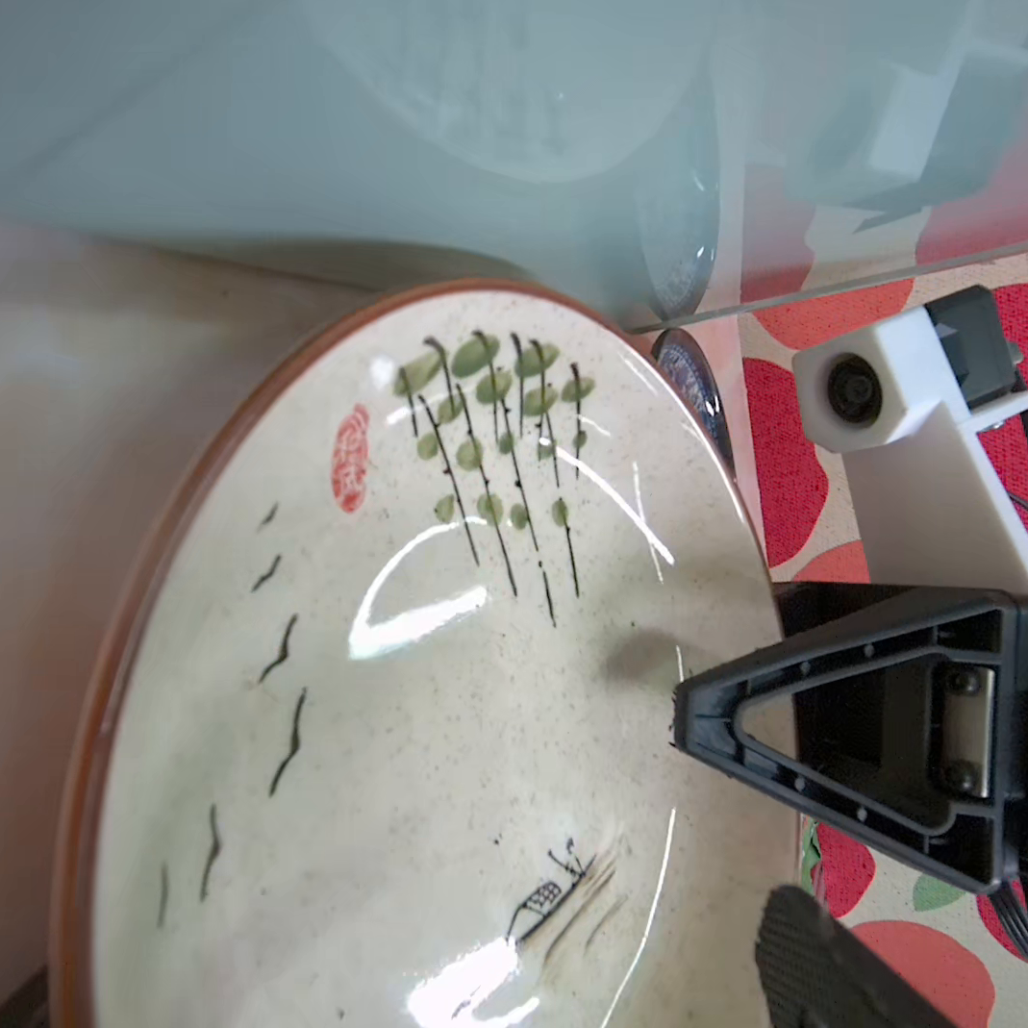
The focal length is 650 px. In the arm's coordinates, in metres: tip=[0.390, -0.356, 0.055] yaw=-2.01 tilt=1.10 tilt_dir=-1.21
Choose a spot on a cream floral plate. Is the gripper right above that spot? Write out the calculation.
Cream floral plate: at (412, 887)
Spot straight below the gripper: (318, 890)
Gap right in the picture: about 0.023 m
Gap up in the picture: about -0.004 m
Picture right, in the arm's axes = (cos(yaw), sin(yaw)) = (cos(-2.01), sin(-2.01)) = (-0.425, -0.905)
Picture up, in the arm's axes = (-sin(yaw), cos(yaw)) = (0.905, -0.425)
Move = gap right * picture right + gap up * picture up = 0.023 * (-0.425, -0.905) + (-0.004) * (0.905, -0.425) = (-0.013, -0.019) m
Target = tip + move = (0.390, -0.356) + (-0.013, -0.019) = (0.377, -0.375) m
Length of the move = sqrt((-0.013)^2 + (-0.019)^2) = 0.023 m
Lined up (within 0.02 m)? 0.023 >= 0.02, so no
